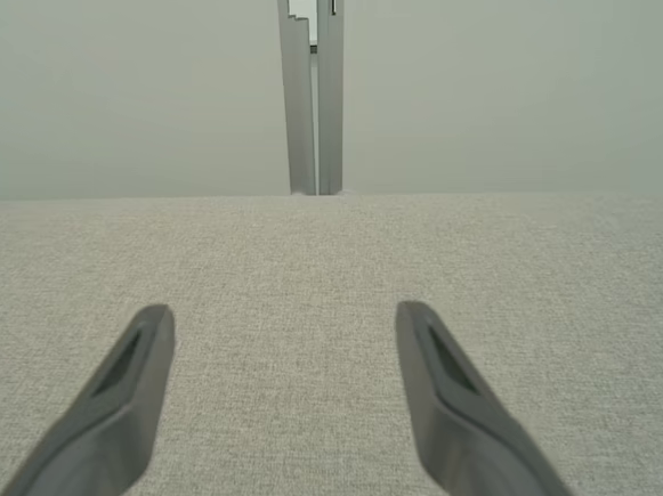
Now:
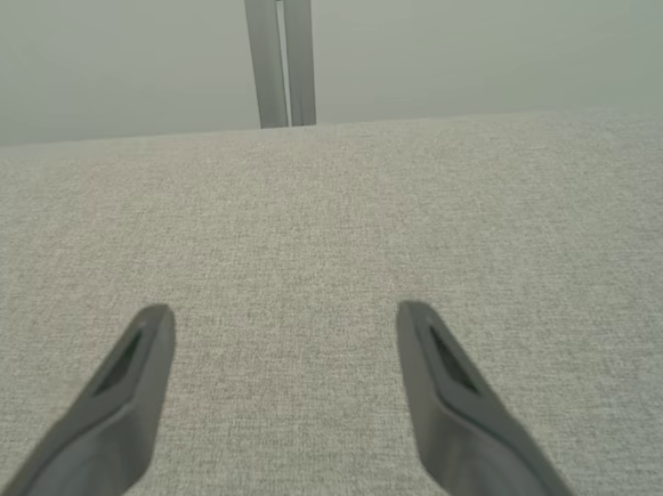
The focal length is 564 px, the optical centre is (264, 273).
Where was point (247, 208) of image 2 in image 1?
[291, 269]
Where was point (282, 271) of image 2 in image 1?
[325, 327]
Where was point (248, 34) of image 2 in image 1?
[283, 107]
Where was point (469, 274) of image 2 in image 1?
[488, 337]
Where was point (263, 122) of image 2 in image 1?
[295, 191]
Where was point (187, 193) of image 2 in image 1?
[237, 253]
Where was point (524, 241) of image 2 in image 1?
[535, 311]
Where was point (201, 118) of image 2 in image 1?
[235, 178]
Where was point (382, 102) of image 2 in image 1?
[404, 172]
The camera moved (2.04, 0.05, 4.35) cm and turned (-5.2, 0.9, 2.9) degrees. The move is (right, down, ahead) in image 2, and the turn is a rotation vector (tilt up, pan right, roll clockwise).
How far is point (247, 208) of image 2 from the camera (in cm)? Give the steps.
Match in image 1: (291, 269)
Lens distortion: small
With the camera's turn undone = (291, 269) rotated by (5.2, -0.9, -2.9) degrees = (281, 217)
Disparity in x = 281 - 247 = 34 px
Pixels from centre = 281 - 264 = 17 px
Depth = (focal length · move right - pixels from centre · move ahead) / disparity = (564 · 2.04 - 17 · 4.35) / 34 = (1150.56 - 73.95) / 34 = 1076.61 / 34 = 31.7 cm
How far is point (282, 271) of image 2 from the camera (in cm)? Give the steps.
Match in image 1: (325, 327)
Lens distortion: small
With the camera's turn undone = (325, 327) rotated by (5.2, -0.9, -2.9) degrees = (317, 273)
Disparity in x = 317 - 282 = 35 px
Pixels from centre = 317 - 264 = 53 px
Depth = (focal length · move right - pixels from centre · move ahead) / disparity = (564 · 2.04 - 53 · 4.35) / 35 = (1150.56 - 230.55) / 35 = 920.01 / 35 = 26.3 cm
